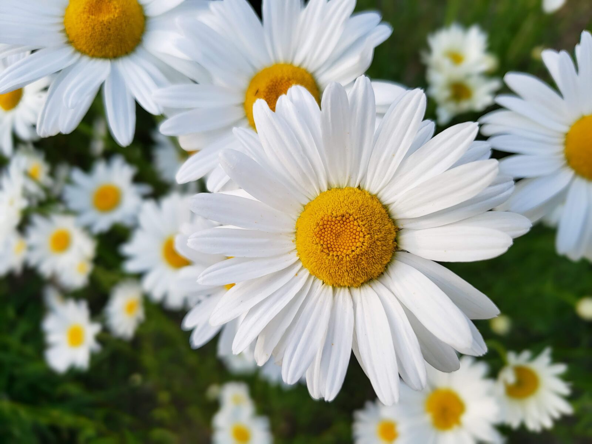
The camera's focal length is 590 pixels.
How wide is the yellow disc floret at x=346, y=237 from the gripper's point of view? Answer in mm. No need to be exact. 19 millimetres
Judging by the image, how wide do you think the daisy at x=355, y=238 is? Answer in mm. No need to be exact. 60 millimetres
Please give distance of the daisy at x=355, y=238 from the yellow disc floret at x=346, y=237. Answer in mm. No need to be exact. 2 millimetres
